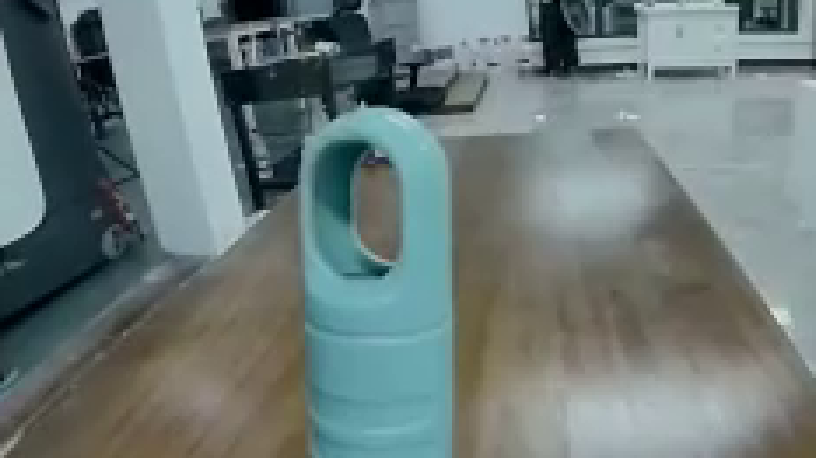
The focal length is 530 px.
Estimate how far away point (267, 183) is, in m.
2.338
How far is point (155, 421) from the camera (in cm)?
38.6
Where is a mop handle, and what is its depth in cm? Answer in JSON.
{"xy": [376, 319], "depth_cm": 8.4}
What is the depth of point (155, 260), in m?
1.790
